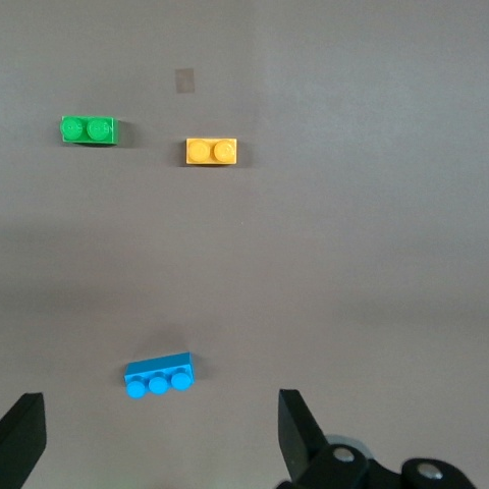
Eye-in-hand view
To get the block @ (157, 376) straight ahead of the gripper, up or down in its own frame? Down
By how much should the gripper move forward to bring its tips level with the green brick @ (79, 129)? 32.5 centimeters
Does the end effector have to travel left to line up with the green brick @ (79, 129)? Yes
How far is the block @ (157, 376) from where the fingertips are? 40.2 centimeters
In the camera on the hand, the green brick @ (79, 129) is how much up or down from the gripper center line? 17.7 centimeters up
